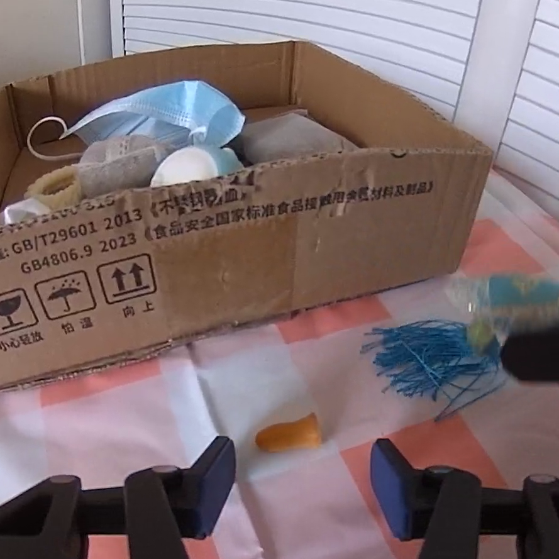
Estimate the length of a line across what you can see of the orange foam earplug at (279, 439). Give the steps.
Physical size ~ 2.6 cm
Edge pixels: (257, 447), (320, 427)
Apparent size = sqrt((320 - 257)**2 + (447 - 427)**2) = 66 px
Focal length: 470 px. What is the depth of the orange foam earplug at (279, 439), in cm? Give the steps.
Distance = focal length * physical size / apparent size = 470 * 2.6 / 66 = 18.5 cm
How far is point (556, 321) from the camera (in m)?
0.14
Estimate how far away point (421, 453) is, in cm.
17.5
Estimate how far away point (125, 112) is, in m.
0.27
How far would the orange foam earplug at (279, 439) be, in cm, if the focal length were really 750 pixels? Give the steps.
Distance = focal length * physical size / apparent size = 750 * 2.6 / 66 = 29.5 cm
